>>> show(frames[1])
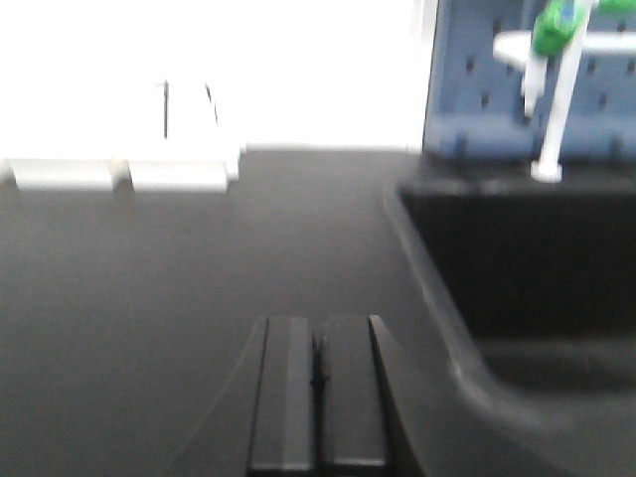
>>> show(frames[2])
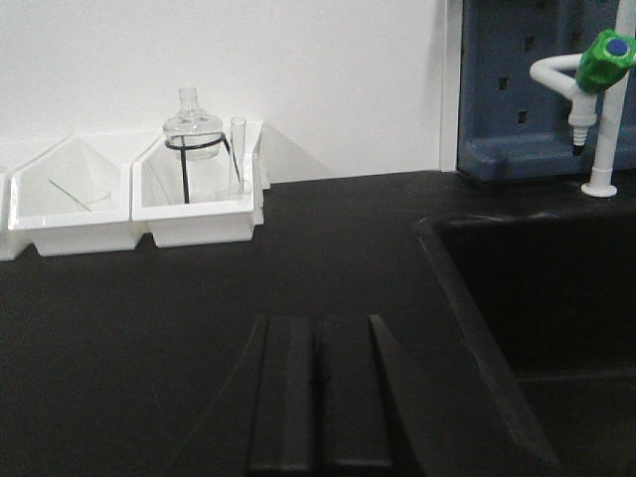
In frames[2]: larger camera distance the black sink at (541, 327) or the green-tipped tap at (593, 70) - The black sink
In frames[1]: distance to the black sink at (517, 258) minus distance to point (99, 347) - 14.6 in
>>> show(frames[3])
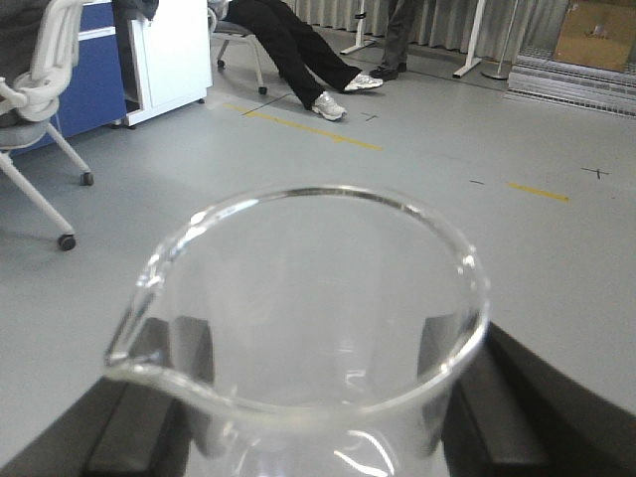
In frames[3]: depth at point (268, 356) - 5.1 in
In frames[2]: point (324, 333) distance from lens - 4.2 in
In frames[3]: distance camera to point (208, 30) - 116.5 in
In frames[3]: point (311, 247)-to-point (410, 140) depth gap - 107.3 in
